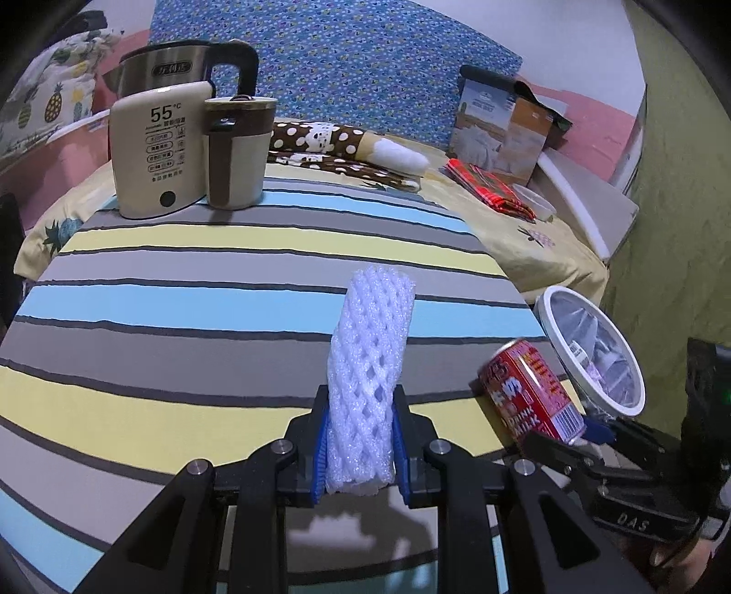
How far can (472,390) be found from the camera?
201 mm

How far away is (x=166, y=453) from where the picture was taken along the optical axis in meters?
0.115

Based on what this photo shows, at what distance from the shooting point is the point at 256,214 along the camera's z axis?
11.79 inches

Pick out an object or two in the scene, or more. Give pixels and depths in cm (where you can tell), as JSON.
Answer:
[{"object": "white foam net sleeve", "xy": [368, 384]}, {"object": "bin", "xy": [546, 315], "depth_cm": 30.2}]

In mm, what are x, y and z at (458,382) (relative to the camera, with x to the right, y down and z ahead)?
(72, 47, 203)

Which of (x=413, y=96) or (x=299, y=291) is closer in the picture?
(x=299, y=291)

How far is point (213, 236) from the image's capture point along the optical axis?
0.827ft

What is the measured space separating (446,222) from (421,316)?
0.780 ft

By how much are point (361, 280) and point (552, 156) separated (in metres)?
1.538

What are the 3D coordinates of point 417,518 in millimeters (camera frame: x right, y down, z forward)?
(30, 111, 128)

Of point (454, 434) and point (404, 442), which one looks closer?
point (404, 442)

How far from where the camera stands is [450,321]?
0.248 meters

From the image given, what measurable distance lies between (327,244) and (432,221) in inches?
7.70

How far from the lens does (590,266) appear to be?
77.2 cm

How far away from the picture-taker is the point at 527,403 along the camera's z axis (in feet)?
0.515

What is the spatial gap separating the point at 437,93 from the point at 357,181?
1012mm

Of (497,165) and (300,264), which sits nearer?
(300,264)

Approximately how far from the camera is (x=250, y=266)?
235 mm
